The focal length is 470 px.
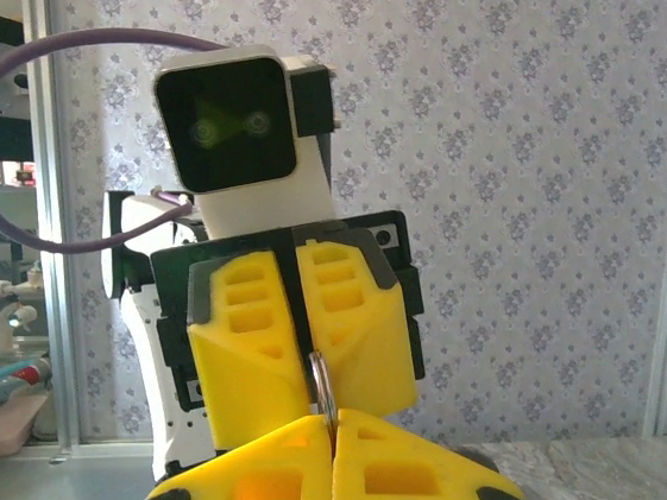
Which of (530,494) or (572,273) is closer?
(530,494)

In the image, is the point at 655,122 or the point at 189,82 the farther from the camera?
the point at 655,122

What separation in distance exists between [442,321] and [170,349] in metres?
0.666

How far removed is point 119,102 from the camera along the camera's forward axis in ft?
2.257

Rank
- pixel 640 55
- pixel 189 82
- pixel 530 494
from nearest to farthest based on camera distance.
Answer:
pixel 189 82
pixel 530 494
pixel 640 55

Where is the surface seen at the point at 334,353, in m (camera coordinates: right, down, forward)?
(0.000, 0.023, 0.103)

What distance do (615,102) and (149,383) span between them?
813 millimetres

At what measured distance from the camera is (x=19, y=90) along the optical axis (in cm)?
74.9

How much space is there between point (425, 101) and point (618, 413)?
2.182ft

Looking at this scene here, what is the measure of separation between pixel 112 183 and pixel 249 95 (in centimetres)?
63.1

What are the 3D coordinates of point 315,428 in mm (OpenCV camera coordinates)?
(-3, 32, 83)

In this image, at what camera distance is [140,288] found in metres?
0.490

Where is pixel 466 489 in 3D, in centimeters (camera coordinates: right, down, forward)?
(1.8, 3.3, 6.3)

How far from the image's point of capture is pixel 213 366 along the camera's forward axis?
110mm

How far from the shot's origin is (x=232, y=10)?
692 millimetres

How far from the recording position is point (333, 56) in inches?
28.14

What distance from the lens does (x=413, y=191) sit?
0.752 m

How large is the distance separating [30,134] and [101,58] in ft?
0.777

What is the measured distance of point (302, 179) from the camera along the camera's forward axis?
6.80 inches

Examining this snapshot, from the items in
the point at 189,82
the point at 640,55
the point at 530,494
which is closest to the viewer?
the point at 189,82

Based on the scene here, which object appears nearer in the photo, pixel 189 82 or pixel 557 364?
pixel 189 82

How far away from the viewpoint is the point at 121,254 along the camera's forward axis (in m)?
0.485

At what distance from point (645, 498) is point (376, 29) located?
77.2 centimetres
